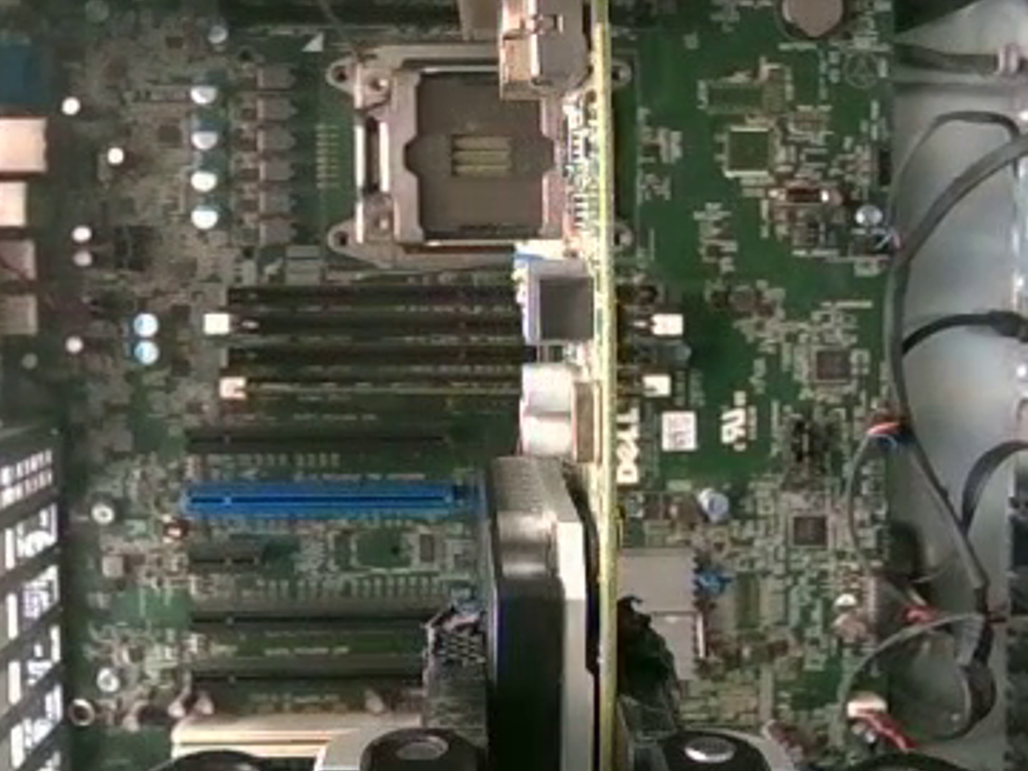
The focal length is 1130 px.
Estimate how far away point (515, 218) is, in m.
0.381
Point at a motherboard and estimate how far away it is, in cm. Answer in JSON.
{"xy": [284, 358], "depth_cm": 37.8}
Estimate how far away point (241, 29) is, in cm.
37.8
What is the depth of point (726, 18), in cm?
38.5
